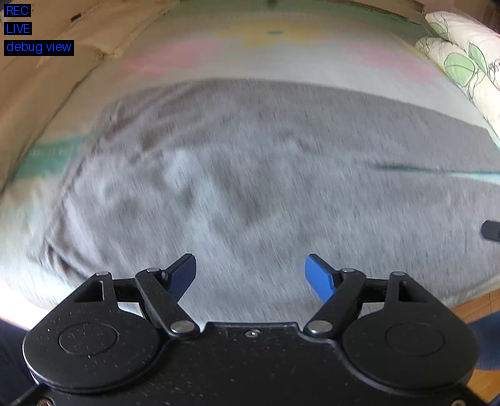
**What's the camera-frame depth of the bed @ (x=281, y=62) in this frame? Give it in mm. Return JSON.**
{"value_mm": 414}

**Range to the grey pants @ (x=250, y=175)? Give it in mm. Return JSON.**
{"value_mm": 219}

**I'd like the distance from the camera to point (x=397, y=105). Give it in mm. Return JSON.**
{"value_mm": 324}

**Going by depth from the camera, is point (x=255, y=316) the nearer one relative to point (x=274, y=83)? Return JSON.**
{"value": true}

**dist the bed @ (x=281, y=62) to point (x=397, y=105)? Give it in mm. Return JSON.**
{"value_mm": 246}

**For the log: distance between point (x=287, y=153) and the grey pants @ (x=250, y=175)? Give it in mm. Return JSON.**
{"value_mm": 63}

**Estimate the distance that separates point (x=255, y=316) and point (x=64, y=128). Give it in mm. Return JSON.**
{"value_mm": 500}

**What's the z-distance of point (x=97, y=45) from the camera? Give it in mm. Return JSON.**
{"value_mm": 465}

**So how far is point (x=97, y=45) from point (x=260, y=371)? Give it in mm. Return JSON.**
{"value_mm": 832}

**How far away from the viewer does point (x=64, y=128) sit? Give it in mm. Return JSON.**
{"value_mm": 347}

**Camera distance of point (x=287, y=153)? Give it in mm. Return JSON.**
{"value_mm": 255}

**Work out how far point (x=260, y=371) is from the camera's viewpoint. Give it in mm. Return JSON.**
{"value_mm": 45}

